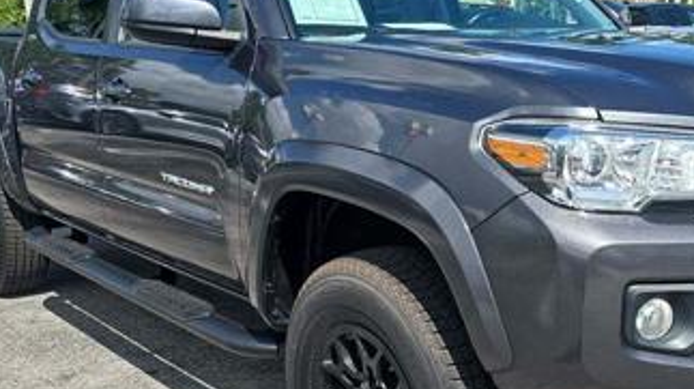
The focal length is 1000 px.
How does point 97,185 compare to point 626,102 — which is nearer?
point 626,102

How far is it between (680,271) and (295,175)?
1.17 meters

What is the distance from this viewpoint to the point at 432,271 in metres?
2.65

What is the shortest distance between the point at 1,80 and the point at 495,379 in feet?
12.3

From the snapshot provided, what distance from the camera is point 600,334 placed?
7.07ft

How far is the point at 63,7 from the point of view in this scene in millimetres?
4927

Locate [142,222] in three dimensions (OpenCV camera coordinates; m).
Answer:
(-0.78, 0.11, 3.98)

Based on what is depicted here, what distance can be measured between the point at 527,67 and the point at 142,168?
184 cm

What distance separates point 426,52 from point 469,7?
43.3 inches

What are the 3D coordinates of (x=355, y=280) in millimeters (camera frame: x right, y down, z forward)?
(25, 232, 2718)

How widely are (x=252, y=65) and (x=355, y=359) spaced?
99cm

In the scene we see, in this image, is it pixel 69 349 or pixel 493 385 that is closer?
pixel 493 385

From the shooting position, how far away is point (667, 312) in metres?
2.19

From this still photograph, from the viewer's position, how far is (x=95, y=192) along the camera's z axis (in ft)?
14.2

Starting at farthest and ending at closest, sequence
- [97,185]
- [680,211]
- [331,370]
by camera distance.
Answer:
[97,185] > [331,370] > [680,211]

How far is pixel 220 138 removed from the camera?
3.32 metres

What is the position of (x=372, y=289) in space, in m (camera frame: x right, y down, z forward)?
(0.07, 0.25, 2.65)

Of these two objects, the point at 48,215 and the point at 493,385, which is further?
the point at 48,215

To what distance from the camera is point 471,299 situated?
92.1 inches

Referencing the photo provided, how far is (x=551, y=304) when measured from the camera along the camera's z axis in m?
2.19

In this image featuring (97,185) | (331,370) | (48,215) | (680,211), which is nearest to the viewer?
(680,211)

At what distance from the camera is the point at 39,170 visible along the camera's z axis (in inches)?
194

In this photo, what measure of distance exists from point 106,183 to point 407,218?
203 centimetres
